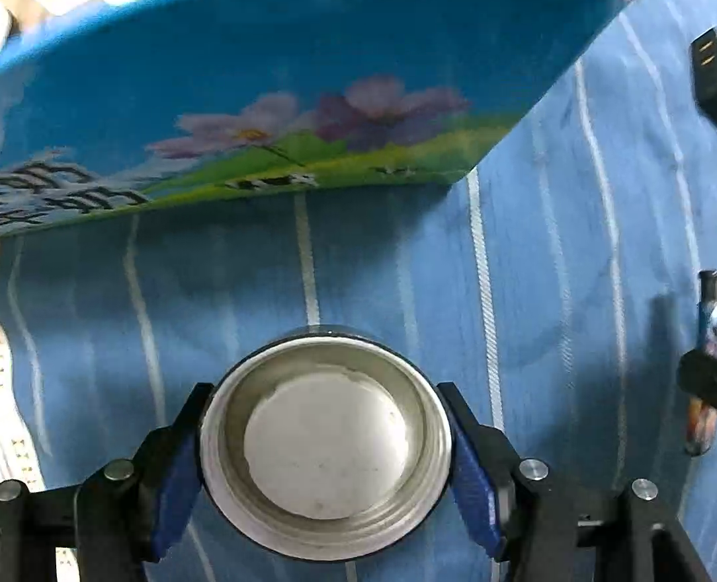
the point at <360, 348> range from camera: 99 millimeters.
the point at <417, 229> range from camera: 140 millimeters.
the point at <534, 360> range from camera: 144 millimeters.
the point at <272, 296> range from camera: 136 millimeters.
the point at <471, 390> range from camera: 142 millimeters.
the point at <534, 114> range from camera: 144 millimeters.
